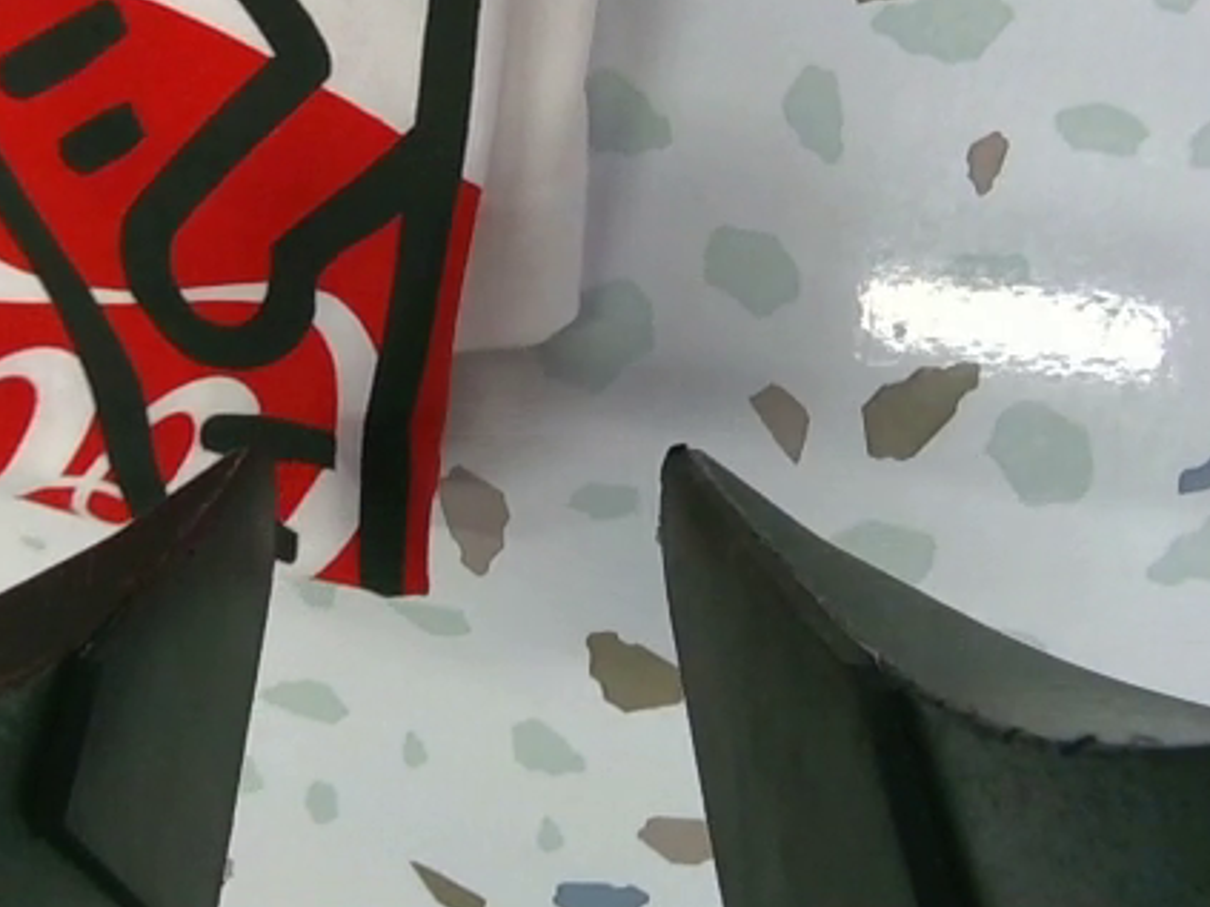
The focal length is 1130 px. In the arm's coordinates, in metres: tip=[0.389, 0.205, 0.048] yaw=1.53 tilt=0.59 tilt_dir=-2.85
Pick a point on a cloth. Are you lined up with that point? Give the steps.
Cloth: at (24, 4)
Spot straight below the gripper: (515, 378)
Error right in the image ≈ -0.059 m
Error up in the image ≈ 0.059 m
Image right, in the arm's axes = (cos(yaw), sin(yaw)) = (cos(1.53), sin(1.53)) = (0.041, 0.999)
Image up, in the arm's axes = (-sin(yaw), cos(yaw)) = (-0.999, 0.041)
Move = error right * image right + error up * image up = -0.059 * (0.041, 0.999) + 0.059 * (-0.999, 0.041) = (-0.061, -0.057) m
Target = tip + move = (0.389, 0.205) + (-0.061, -0.057) = (0.328, 0.148) m
Length of the move = sqrt((-0.061)^2 + (-0.057)^2) = 0.083 m
Lined up (within 0.02 m)? 0.083 >= 0.02, so no
